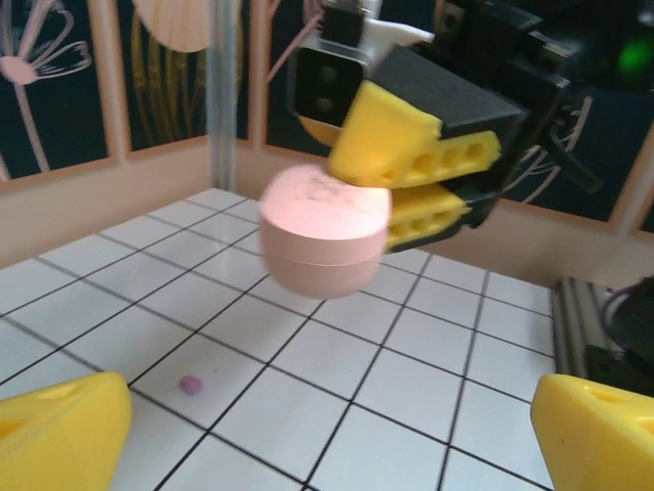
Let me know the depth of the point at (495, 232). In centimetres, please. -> 73.8cm
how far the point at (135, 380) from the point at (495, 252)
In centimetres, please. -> 62.7cm
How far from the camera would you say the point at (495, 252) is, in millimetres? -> 750mm
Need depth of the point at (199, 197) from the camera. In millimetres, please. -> 846mm
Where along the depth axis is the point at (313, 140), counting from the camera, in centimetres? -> 82.3cm
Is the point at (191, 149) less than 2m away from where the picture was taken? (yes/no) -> yes
